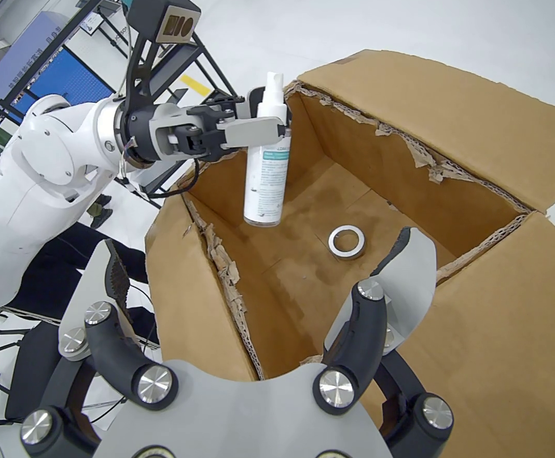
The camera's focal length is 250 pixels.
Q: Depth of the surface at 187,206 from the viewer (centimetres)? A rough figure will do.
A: The depth is 34 centimetres.
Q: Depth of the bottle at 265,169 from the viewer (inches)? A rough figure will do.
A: That's 9 inches.
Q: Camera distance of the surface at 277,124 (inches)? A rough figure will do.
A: It's roughly 8 inches from the lens.
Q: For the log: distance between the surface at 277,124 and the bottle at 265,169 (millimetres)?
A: My estimate is 42 millimetres.
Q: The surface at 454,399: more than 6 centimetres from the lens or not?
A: yes
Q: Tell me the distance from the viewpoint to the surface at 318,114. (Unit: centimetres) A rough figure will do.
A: I'd say 36 centimetres.
